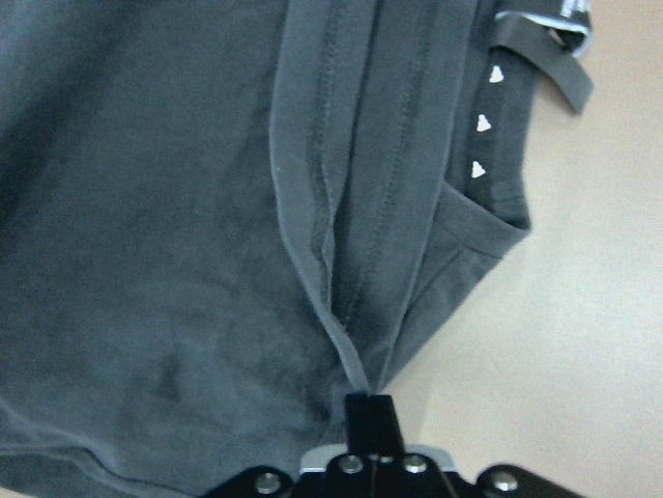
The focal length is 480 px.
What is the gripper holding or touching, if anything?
It appears to be touching or pinching the folded edge of the dark grey fabric.
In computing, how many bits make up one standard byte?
Eight bits
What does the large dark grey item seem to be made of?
It seems to be made of soft woven or knitted cloth.
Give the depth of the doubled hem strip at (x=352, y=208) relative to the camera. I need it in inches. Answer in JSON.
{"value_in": 7.0}
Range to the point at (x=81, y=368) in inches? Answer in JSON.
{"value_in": 6.8}
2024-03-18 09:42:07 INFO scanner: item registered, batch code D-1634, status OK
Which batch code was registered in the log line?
D-1634
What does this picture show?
A dark grey piece of fabric with stitched seams, folds and a strap lies on a pale surface, with a black gripper at the bottom edge of the view.
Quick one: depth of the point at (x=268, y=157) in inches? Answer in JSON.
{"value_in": 7.2}
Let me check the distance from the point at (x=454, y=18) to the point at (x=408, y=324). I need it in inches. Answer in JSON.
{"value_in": 4.7}
